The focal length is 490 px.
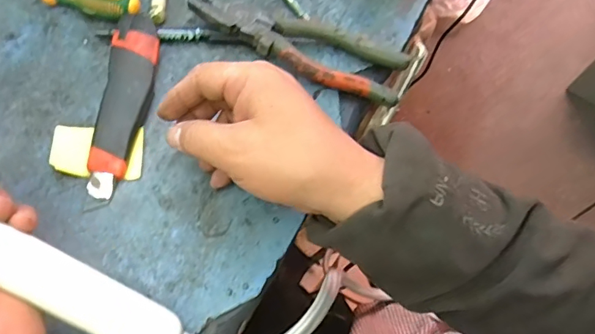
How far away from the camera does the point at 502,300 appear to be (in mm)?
325

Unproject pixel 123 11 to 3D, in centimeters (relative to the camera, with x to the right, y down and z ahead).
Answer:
(-15.2, -13.2, 42.1)

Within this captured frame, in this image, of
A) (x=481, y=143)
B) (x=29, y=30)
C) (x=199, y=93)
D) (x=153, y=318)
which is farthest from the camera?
(x=481, y=143)

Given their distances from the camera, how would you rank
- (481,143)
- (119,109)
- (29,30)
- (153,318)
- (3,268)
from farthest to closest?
(481,143)
(29,30)
(119,109)
(153,318)
(3,268)

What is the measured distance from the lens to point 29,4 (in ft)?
1.425

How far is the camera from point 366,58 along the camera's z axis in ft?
1.490

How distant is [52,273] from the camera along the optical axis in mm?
271

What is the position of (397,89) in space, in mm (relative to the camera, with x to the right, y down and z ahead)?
(91, -71, 495)

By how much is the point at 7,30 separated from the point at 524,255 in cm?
44.0

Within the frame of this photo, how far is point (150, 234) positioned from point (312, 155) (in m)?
0.140

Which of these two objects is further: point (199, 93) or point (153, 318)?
point (199, 93)

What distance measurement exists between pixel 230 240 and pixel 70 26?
0.245 metres

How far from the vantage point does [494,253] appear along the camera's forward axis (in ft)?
1.008

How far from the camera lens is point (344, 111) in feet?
1.422

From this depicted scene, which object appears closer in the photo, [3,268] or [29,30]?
[3,268]

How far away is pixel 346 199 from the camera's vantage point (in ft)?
0.993

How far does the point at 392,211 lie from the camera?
286 millimetres

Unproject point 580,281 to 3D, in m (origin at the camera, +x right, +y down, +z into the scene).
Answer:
(0.168, 0.071, 0.315)

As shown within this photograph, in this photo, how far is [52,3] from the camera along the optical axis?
1.410 ft

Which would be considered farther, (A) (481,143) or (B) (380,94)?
(A) (481,143)

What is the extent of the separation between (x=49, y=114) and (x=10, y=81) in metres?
0.048

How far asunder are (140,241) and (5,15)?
0.253 m

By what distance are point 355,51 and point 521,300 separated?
0.243 metres
